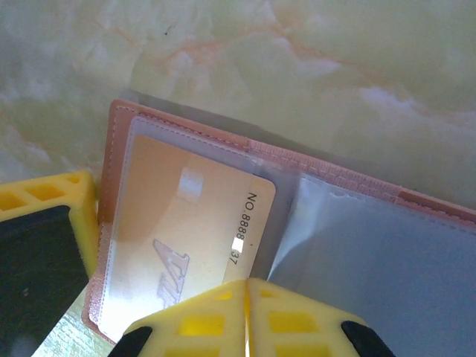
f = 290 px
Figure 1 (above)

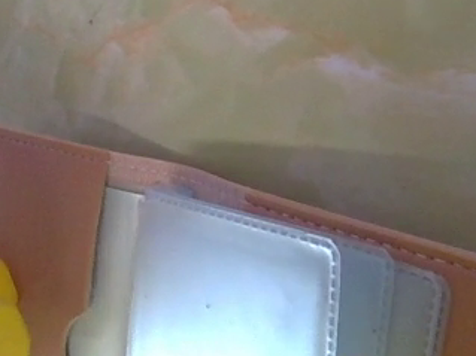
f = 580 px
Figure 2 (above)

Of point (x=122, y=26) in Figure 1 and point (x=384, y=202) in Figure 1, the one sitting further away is point (x=122, y=26) in Figure 1.
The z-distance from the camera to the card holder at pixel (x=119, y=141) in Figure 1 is 0.109 metres.
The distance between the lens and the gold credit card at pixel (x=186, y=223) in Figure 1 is 0.099 metres.
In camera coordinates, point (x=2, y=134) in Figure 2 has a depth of 0.163 metres.
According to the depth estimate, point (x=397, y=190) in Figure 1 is 0.079 metres from the camera.
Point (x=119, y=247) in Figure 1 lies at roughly 0.115 metres from the camera.
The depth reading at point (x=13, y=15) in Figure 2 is 0.175 metres.
